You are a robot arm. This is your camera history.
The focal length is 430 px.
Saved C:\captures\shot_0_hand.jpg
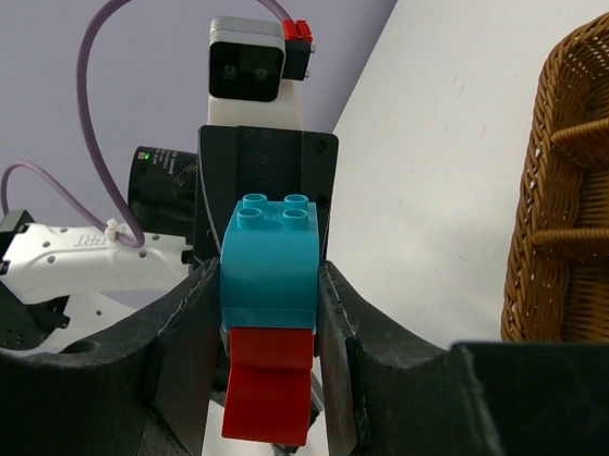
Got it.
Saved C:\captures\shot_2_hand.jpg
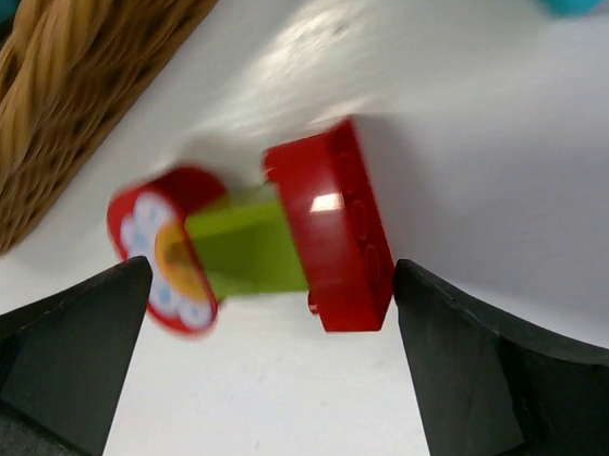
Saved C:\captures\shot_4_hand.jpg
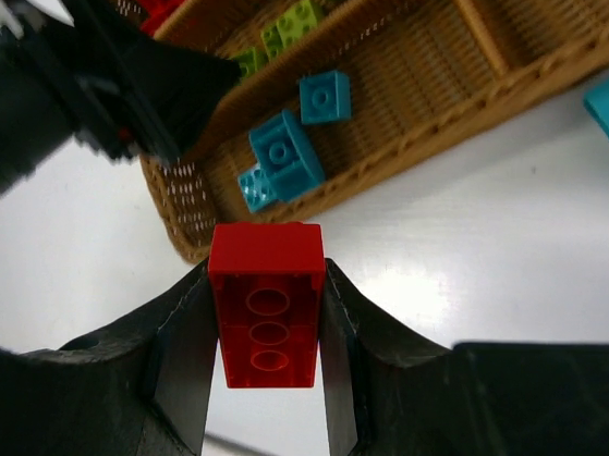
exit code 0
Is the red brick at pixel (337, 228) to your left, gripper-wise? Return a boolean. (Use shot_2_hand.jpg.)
False
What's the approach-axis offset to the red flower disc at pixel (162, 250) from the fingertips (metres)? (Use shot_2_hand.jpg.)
0.007 meters
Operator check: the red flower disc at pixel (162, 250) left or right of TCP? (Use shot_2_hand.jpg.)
Left
